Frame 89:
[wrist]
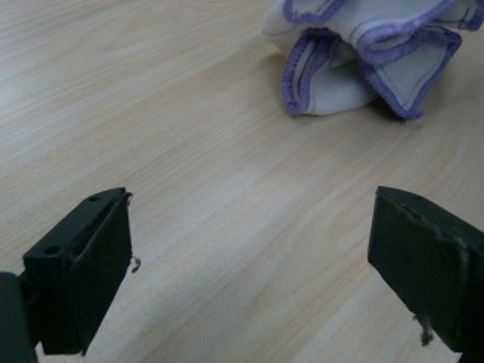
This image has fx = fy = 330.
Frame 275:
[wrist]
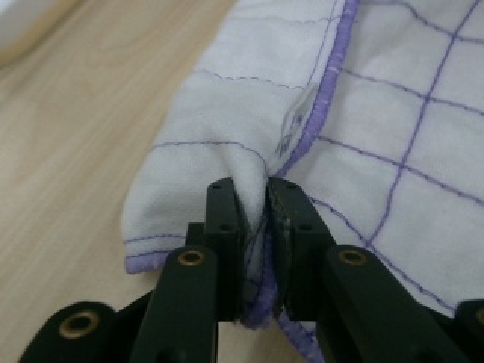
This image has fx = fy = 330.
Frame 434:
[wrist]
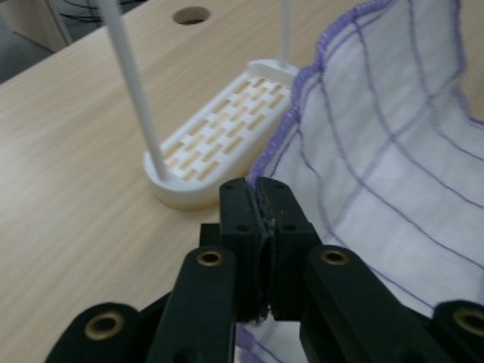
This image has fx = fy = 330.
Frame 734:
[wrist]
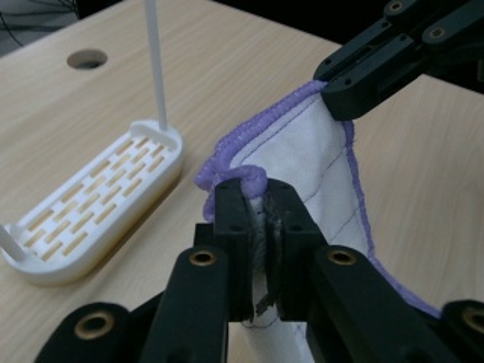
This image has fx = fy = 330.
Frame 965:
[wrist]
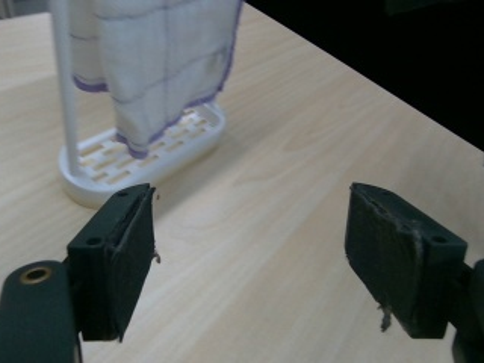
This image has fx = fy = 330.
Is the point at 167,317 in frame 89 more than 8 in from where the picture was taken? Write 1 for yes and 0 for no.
0

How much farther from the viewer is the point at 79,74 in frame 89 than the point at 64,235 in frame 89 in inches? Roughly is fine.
around 5 in

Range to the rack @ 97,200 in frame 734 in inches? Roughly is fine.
around 10 in

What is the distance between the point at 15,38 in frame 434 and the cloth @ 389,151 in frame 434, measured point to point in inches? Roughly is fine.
around 81 in

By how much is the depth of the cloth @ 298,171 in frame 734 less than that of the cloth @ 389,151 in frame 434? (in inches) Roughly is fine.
5 in

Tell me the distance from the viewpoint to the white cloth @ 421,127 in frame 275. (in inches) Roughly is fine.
around 6 in

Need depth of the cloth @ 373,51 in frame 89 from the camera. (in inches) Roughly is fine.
around 6 in

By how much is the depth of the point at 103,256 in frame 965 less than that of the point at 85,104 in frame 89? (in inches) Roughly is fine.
4 in

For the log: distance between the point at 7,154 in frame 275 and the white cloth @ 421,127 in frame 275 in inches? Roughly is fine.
around 8 in

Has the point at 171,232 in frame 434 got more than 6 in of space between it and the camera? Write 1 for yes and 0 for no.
1

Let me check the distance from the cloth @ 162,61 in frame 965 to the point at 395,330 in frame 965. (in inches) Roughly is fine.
around 10 in

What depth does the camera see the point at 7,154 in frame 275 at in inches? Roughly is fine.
around 6 in

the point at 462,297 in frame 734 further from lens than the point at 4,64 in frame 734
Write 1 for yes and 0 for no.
0

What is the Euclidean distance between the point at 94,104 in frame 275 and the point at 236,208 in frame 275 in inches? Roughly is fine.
around 5 in

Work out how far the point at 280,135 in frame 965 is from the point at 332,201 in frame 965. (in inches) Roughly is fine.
around 4 in

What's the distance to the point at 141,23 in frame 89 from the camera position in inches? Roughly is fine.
around 9 in

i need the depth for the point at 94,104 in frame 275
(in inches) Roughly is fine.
around 7 in

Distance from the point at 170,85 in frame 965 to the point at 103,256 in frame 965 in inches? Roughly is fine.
around 7 in

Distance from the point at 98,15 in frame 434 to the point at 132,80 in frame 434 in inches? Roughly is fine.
around 74 in

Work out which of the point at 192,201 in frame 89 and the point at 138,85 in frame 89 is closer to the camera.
the point at 192,201 in frame 89

